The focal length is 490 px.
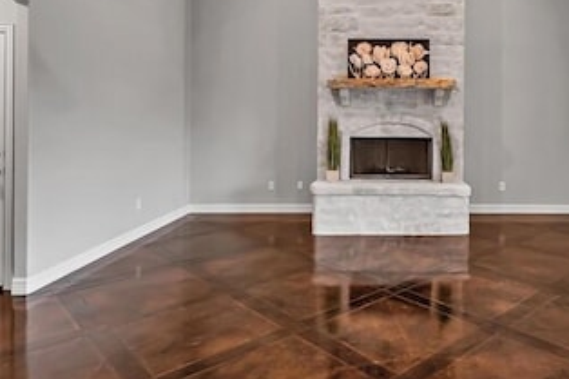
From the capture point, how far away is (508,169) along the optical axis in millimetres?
6173

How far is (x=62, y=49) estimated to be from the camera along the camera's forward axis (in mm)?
4376

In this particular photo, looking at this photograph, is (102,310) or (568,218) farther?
(568,218)

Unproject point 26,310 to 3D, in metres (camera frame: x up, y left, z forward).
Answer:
(-0.78, 1.69, 4.00)

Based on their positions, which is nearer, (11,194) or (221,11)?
(11,194)

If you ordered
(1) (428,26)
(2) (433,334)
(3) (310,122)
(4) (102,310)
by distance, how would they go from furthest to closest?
(3) (310,122)
(1) (428,26)
(4) (102,310)
(2) (433,334)

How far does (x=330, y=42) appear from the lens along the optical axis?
227 inches

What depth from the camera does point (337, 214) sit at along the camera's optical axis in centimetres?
566

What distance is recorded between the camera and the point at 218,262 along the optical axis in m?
4.89

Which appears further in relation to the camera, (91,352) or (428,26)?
(428,26)

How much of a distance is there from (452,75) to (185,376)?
4.28 metres

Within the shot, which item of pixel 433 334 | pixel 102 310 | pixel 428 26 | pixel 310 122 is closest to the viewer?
pixel 433 334

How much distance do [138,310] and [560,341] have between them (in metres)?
2.80

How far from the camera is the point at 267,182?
22.5 ft

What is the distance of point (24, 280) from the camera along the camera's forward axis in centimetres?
429

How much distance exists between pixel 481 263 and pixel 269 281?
1892mm

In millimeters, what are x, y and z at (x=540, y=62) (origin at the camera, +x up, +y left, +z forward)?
(1672, -3420, 5858)

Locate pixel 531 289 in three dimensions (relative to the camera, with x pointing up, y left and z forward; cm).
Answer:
(-79, -194, 367)

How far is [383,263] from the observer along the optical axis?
456 centimetres

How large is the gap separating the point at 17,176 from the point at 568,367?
13.1 feet

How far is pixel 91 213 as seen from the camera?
16.4ft

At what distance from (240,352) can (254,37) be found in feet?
15.1

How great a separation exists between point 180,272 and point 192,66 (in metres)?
3.24
